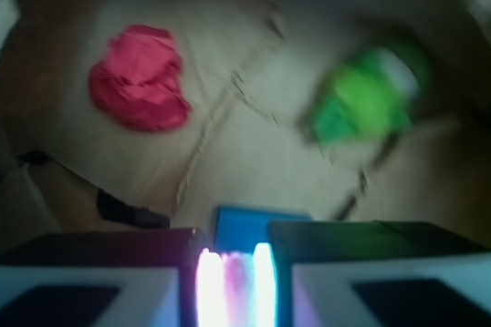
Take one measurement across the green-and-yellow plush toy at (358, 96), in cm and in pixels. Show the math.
Real span ≈ 7.2 cm
Endpoints: (304, 115), (429, 73)
Apparent span = √((429 − 304)² + (115 − 73)²) = 132 px
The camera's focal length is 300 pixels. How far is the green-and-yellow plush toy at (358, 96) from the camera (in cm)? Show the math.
Distance from the camera = focal length × real span / apparent span = 300 × 7.2 / 132 = 16.4 cm
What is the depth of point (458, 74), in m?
0.180
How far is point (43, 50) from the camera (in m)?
0.159
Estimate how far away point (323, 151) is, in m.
0.192
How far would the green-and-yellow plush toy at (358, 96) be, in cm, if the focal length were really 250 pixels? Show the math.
Distance from the camera = focal length × real span / apparent span = 250 × 7.2 / 132 = 13.6 cm
